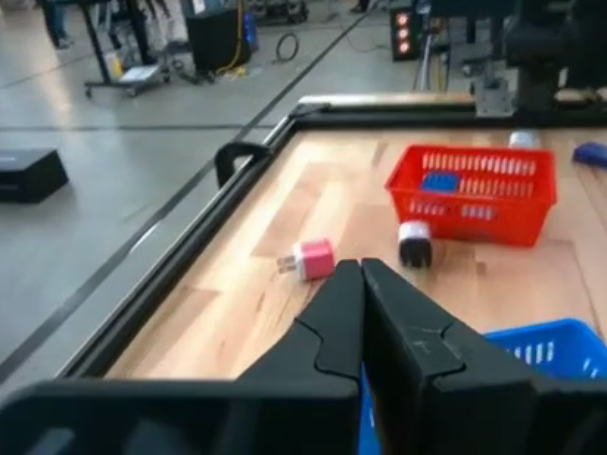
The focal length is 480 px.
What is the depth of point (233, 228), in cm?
53.0
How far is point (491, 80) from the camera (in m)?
0.785
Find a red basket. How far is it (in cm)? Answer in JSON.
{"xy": [494, 211], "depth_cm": 42.9}
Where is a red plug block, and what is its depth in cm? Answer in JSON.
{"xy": [310, 261], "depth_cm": 42.5}
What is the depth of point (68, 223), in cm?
231.7
